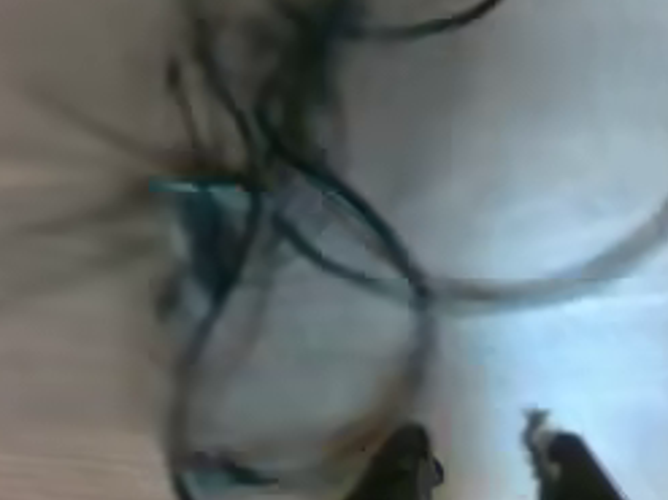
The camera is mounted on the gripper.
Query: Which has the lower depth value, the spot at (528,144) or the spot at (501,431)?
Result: the spot at (528,144)
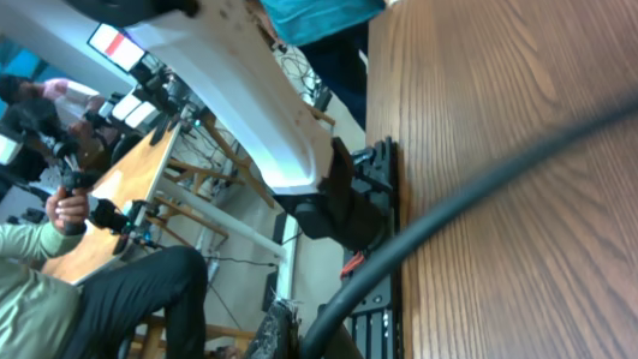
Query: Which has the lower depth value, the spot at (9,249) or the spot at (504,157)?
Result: the spot at (504,157)
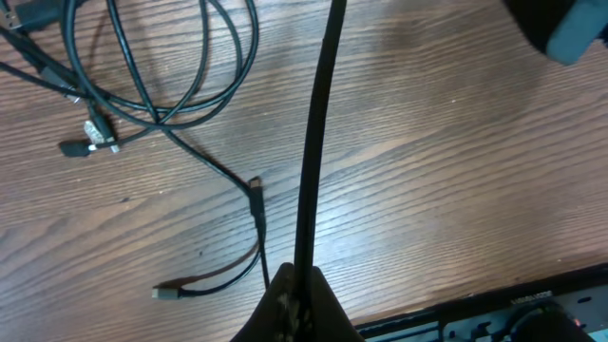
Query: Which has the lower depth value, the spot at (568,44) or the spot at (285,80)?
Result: the spot at (568,44)
